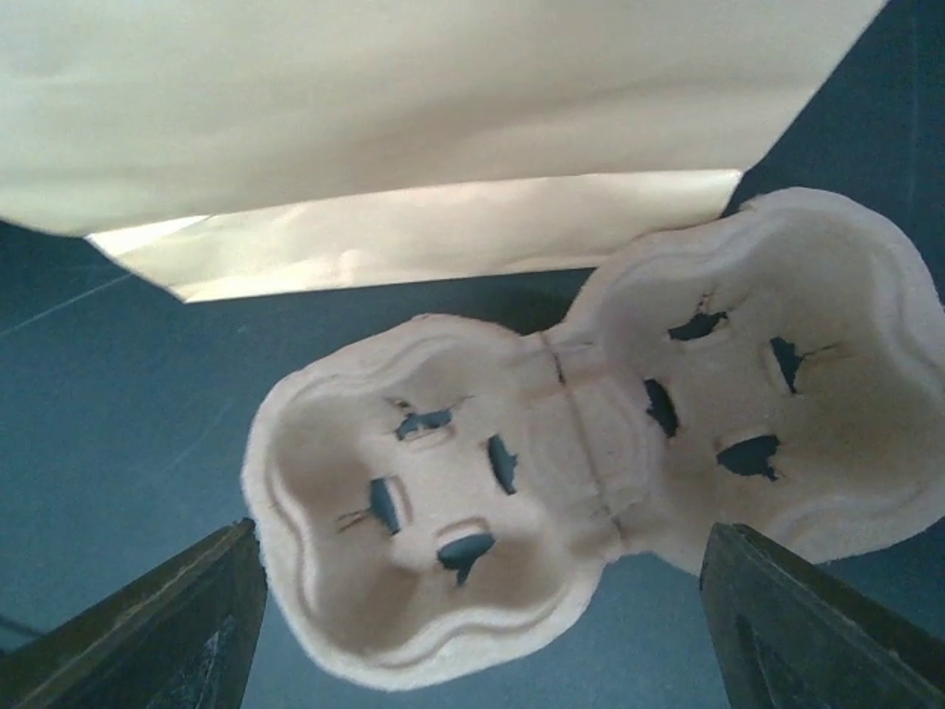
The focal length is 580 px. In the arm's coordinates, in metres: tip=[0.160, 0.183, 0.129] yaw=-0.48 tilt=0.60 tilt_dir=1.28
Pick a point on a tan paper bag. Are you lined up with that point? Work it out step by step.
Tan paper bag: at (443, 133)
Where the gripper would land, going straight down: (523, 489)
Gap right in the picture ≈ -0.014 m
Gap up in the picture ≈ 0.093 m
Picture right, in the arm's axes = (cos(yaw), sin(yaw)) = (cos(-0.48), sin(-0.48)) = (0.887, -0.462)
Picture up, in the arm's axes = (-sin(yaw), cos(yaw)) = (0.462, 0.887)
Move = gap right · picture right + gap up · picture up = -0.014 · (0.887, -0.462) + 0.093 · (0.462, 0.887) = (0.031, 0.089) m
Goal = tip + move = (0.160, 0.183) + (0.031, 0.089) = (0.191, 0.272) m
Distance to move = √(0.031² + 0.089²) = 0.094 m
Lined up (within 0.02 m)? 0.094 ≥ 0.02, so no
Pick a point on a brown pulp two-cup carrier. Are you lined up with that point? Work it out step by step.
Brown pulp two-cup carrier: at (488, 517)
Where the gripper would land, going straight down: (523, 489)
Gap right in the picture ≈ -0.012 m
Gap up in the picture ≈ -0.011 m
Picture right, in the arm's axes = (cos(yaw), sin(yaw)) = (cos(-0.48), sin(-0.48)) = (0.887, -0.462)
Picture up, in the arm's axes = (-sin(yaw), cos(yaw)) = (0.462, 0.887)
Move = gap right · picture right + gap up · picture up = -0.012 · (0.887, -0.462) + (-0.011) · (0.462, 0.887) = (-0.016, -0.004) m
Goal = tip + move = (0.160, 0.183) + (-0.016, -0.004) = (0.144, 0.179) m
Distance to move = √((-0.016)² + (-0.004)²) = 0.016 m
Lined up (within 0.02 m)? 0.016 < 0.02, so yes
